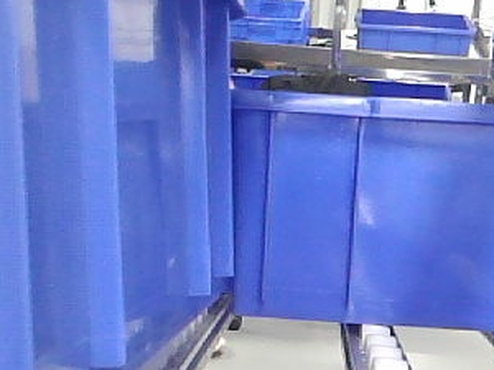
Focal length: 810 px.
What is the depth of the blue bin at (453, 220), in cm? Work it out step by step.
True span ≈ 16.9 cm
Edge pixels: (447, 326), (460, 105)
Span in pixels = √((460 − 447)² + (326 − 105)²) = 221 px
Distance from the camera = focal length × true span ÷ span in pixels = 810 × 16.9 ÷ 221 = 61.9 cm
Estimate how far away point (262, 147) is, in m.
0.635
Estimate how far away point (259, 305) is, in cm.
65.3
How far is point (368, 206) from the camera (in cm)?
63.3
